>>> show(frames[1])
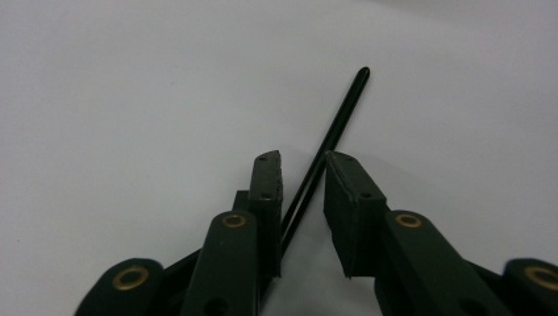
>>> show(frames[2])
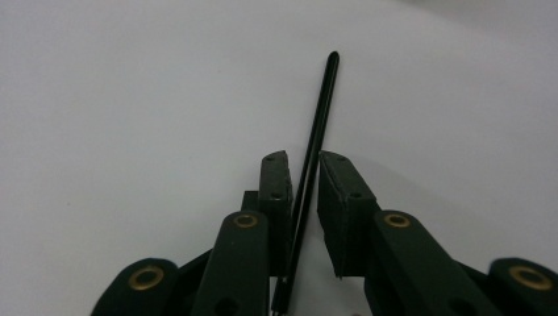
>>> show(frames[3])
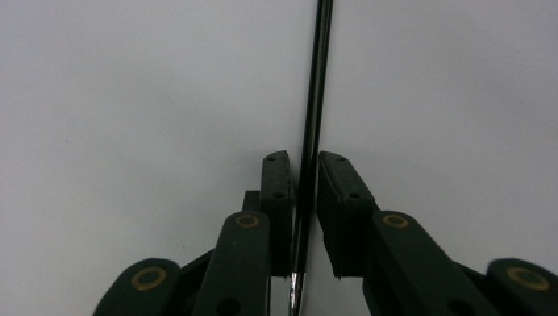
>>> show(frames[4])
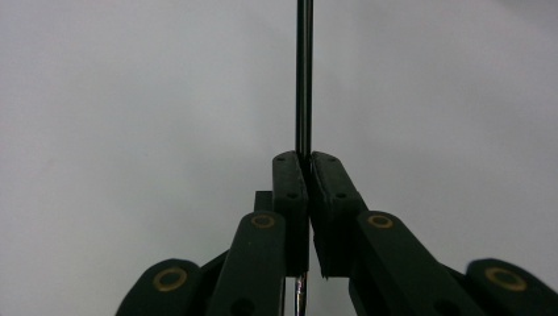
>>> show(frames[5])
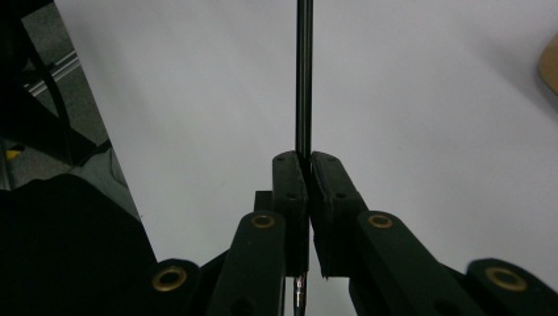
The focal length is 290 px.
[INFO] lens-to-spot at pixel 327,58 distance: 231 millimetres
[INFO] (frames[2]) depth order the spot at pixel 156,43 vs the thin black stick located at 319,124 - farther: the spot at pixel 156,43
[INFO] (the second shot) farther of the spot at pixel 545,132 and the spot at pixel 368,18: the spot at pixel 368,18
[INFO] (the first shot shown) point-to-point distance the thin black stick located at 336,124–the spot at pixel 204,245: 78 millimetres
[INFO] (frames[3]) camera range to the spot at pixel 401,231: 65 millimetres
